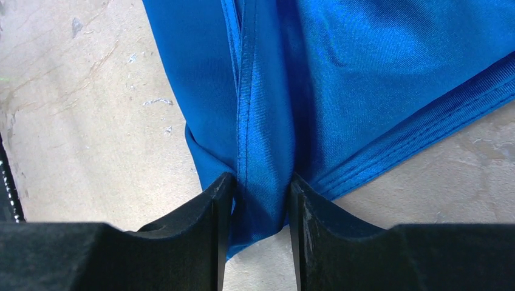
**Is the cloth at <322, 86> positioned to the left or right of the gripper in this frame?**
Right.

